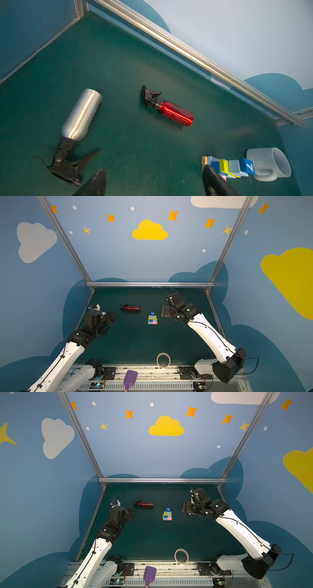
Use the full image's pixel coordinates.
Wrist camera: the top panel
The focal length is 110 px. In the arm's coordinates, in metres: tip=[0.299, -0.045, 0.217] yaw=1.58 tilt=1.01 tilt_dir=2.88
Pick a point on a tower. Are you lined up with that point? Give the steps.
Tower: at (228, 167)
Spot straight below the gripper: (119, 171)
Offset right in the image: about 0.279 m
Offset up in the image: about 0.006 m
Image right, in the arm's axes = (cos(yaw), sin(yaw)) = (cos(1.58), sin(1.58)) = (-0.009, 1.000)
Image up, in the arm's axes = (-sin(yaw), cos(yaw)) = (-1.000, -0.009)
Move = offset right * image right + offset up * image up = 0.279 * (-0.009, 1.000) + 0.006 * (-1.000, -0.009) = (-0.009, 0.279) m
Target = tip + move = (0.299, -0.045) + (-0.009, 0.279) = (0.290, 0.234) m
Distance to move = sqrt((-0.009)^2 + 0.279^2) = 0.279 m
Lined up (within 0.02 m)? 0.279 >= 0.02, so no
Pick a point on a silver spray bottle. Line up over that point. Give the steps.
Silver spray bottle: at (81, 113)
Spot straight below the gripper: (119, 171)
Offset right in the image: about -0.100 m
Offset up in the image: about 0.102 m
Image right, in the arm's axes = (cos(yaw), sin(yaw)) = (cos(1.58), sin(1.58)) = (-0.009, 1.000)
Image up, in the arm's axes = (-sin(yaw), cos(yaw)) = (-1.000, -0.009)
Move = offset right * image right + offset up * image up = -0.100 * (-0.009, 1.000) + 0.102 * (-1.000, -0.009) = (-0.101, -0.101) m
Target = tip + move = (0.299, -0.045) + (-0.101, -0.101) = (0.198, -0.146) m
Distance to move = sqrt((-0.101)^2 + (-0.101)^2) = 0.143 m
Already lined up (within 0.02 m)? 0.143 >= 0.02, so no
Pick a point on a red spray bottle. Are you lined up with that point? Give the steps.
Red spray bottle: at (171, 111)
Spot straight below the gripper: (119, 171)
Offset right in the image: about 0.127 m
Offset up in the image: about 0.147 m
Image right, in the arm's axes = (cos(yaw), sin(yaw)) = (cos(1.58), sin(1.58)) = (-0.009, 1.000)
Image up, in the arm's axes = (-sin(yaw), cos(yaw)) = (-1.000, -0.009)
Move = offset right * image right + offset up * image up = 0.127 * (-0.009, 1.000) + 0.147 * (-1.000, -0.009) = (-0.148, 0.126) m
Target = tip + move = (0.299, -0.045) + (-0.148, 0.126) = (0.151, 0.081) m
Distance to move = sqrt((-0.148)^2 + 0.126^2) = 0.194 m
Lined up (within 0.02 m)? 0.194 >= 0.02, so no
